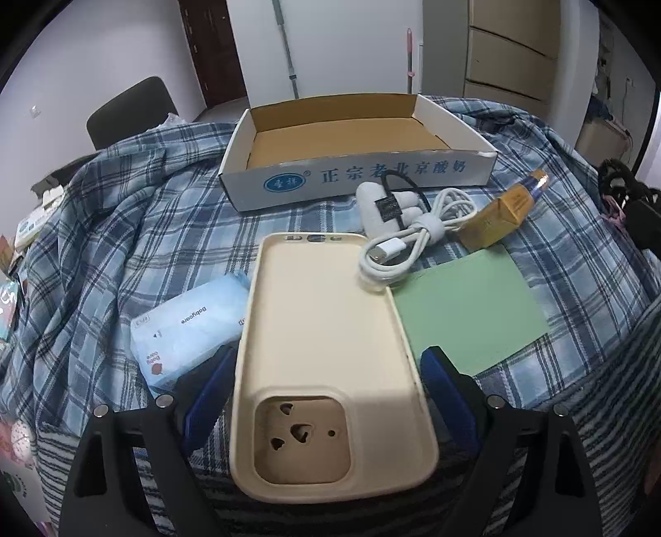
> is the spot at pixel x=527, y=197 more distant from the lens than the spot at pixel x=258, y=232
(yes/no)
no
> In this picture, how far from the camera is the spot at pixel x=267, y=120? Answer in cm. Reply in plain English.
The depth is 28.6 centimetres.
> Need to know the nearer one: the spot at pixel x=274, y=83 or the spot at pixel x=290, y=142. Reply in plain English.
Looks like the spot at pixel x=290, y=142.
